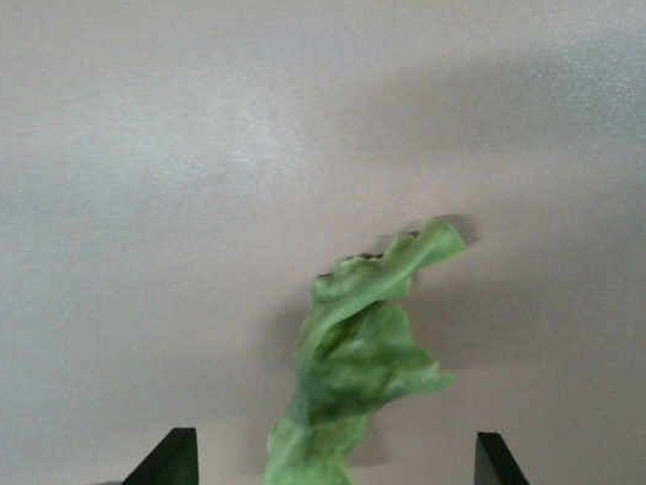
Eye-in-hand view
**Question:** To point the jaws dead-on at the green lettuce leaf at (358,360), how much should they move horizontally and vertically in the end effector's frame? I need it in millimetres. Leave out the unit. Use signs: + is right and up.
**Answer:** 7, 28

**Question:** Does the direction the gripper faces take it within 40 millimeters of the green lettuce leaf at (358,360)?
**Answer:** yes

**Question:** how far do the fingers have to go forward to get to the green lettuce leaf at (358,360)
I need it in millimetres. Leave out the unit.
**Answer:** 22

